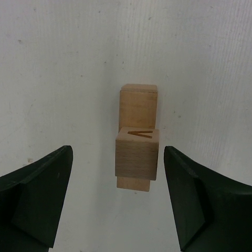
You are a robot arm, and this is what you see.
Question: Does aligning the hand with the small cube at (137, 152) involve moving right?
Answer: Yes

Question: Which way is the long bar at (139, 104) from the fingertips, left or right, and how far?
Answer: Right 1.7 cm

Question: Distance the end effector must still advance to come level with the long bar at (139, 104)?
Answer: About 3.9 cm

